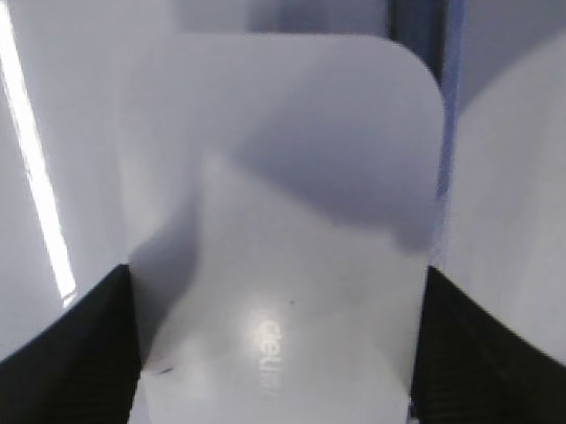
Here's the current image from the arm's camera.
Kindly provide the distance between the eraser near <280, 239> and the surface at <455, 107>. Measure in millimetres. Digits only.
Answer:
79
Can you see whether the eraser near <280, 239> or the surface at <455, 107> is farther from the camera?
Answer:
surface at <455, 107>
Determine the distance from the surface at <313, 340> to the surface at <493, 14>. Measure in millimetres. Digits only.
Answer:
99
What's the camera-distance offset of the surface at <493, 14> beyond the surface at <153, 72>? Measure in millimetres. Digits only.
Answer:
49
